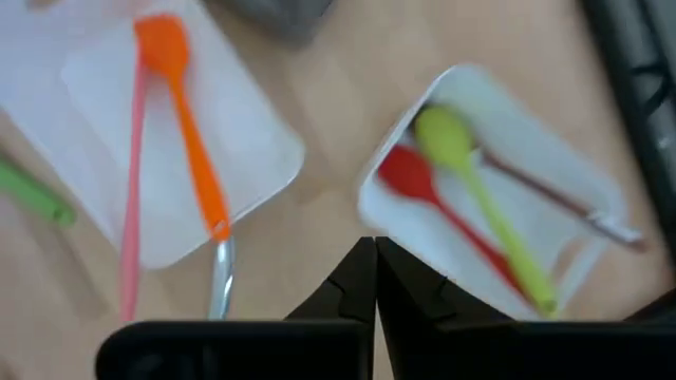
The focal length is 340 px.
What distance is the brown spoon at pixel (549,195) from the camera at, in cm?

Roughly 29.5 centimetres.

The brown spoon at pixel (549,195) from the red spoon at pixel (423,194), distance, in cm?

Roughly 10.9 centimetres.

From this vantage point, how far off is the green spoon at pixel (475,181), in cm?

Roughly 29.0 centimetres.

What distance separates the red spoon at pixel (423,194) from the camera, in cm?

Roughly 30.5 centimetres.

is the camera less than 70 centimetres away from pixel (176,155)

Yep.

